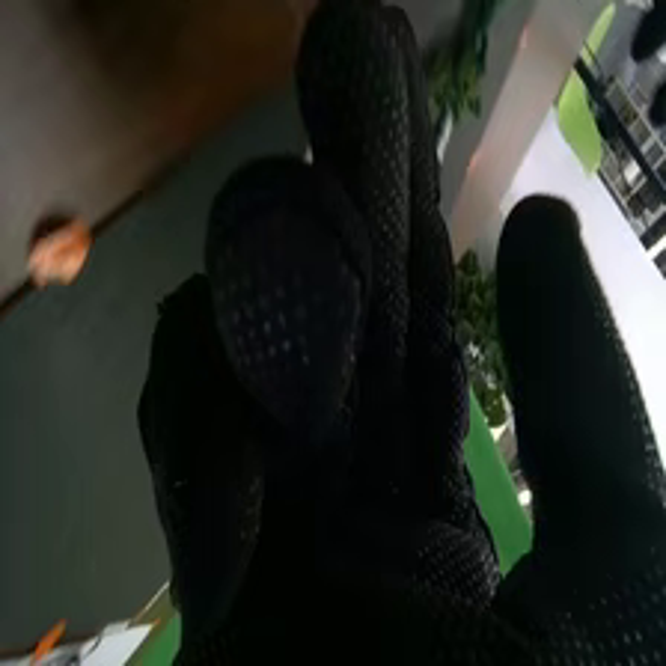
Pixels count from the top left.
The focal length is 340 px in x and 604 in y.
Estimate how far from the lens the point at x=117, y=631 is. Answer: Measured from the camera, the point at x=117, y=631 is 309 millimeters away.
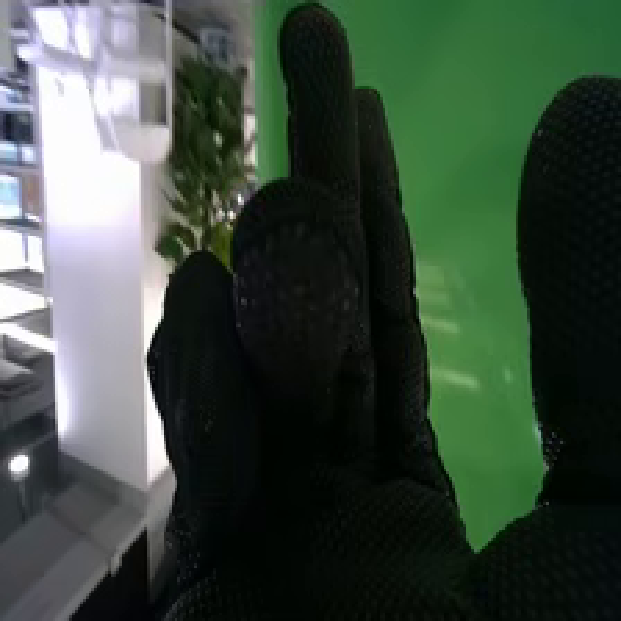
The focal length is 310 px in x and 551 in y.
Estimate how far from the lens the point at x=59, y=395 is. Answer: Measured from the camera, the point at x=59, y=395 is 2831 millimeters away.
